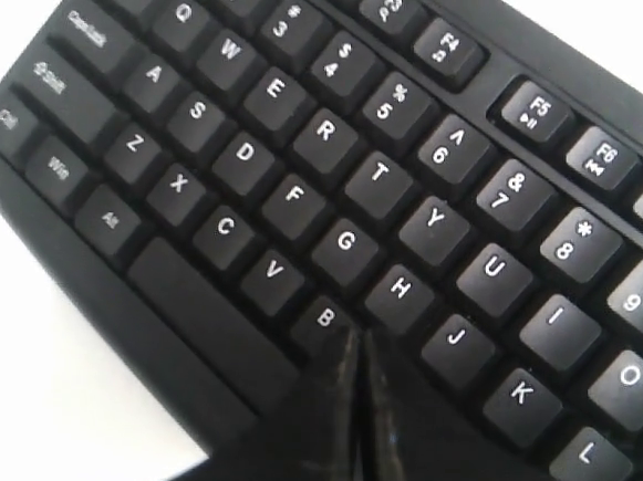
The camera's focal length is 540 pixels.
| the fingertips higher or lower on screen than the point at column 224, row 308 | lower |
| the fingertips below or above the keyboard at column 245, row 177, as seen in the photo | below |
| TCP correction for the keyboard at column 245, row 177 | left: 3 centimeters, up: 4 centimeters |
